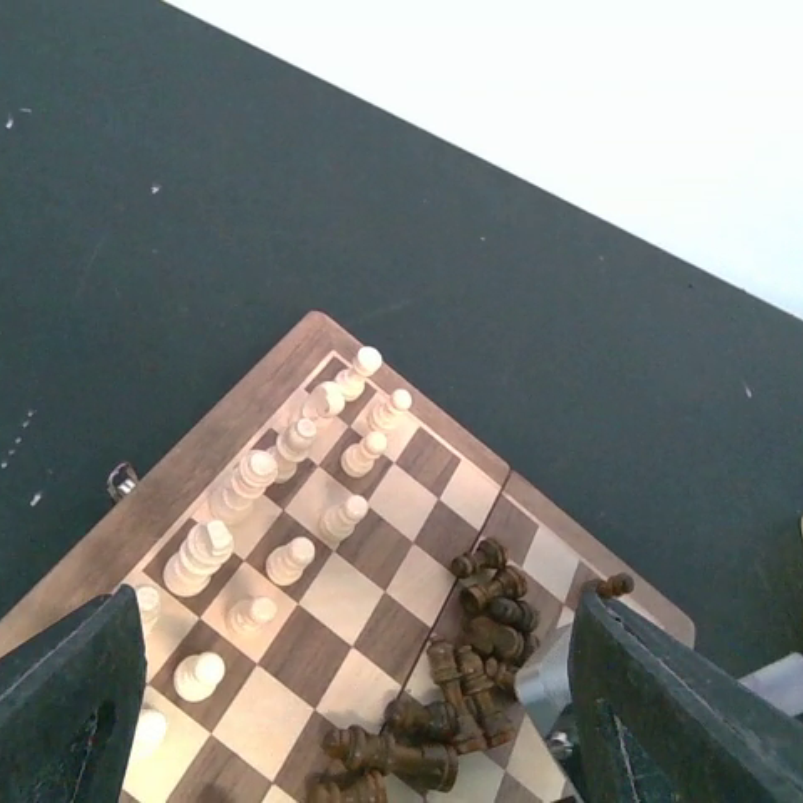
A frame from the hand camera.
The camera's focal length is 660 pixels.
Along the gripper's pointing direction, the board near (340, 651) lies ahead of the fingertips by 134 millimeters.
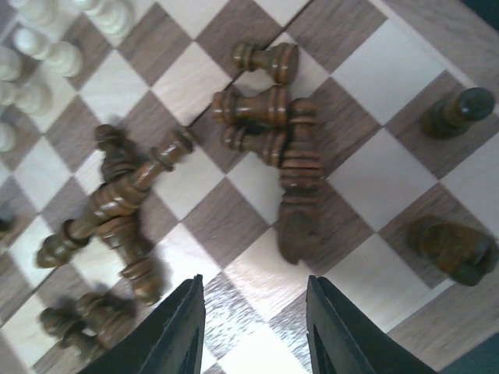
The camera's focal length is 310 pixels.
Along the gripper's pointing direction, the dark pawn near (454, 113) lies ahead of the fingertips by 27 millimeters.
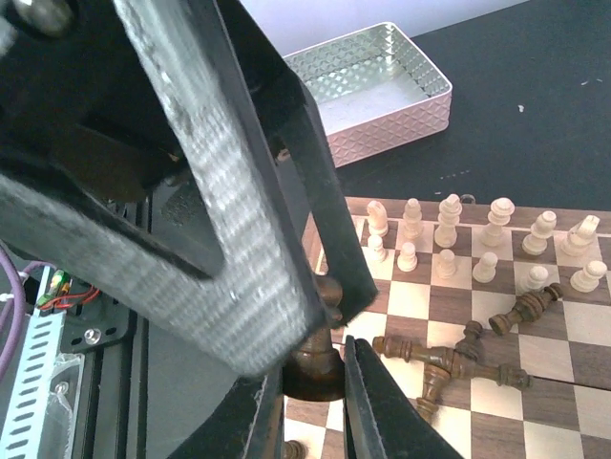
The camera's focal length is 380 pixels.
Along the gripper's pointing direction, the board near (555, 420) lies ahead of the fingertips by 87 millimeters.
